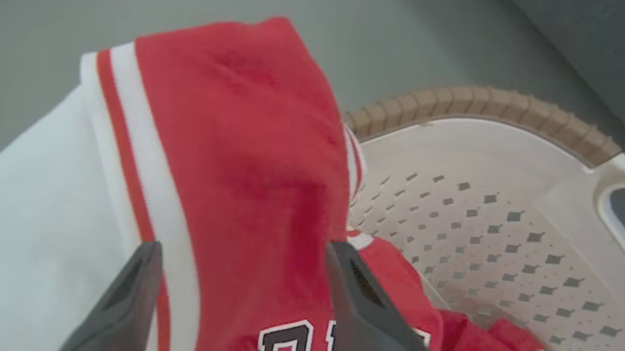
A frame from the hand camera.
### Checking: how far is the basket @ [504, 213] from the spot at pixel [484, 194] (cm)?
1.3cm

### Which lies at the greater depth: the spot at pixel [16, 27] or the basket @ [504, 213]?
A) the basket @ [504, 213] B) the spot at pixel [16, 27]
B

### Find the depth of the spot at pixel [484, 194].
A) 12.0cm B) 6.9cm C) 21.2cm D) 3.9cm
C

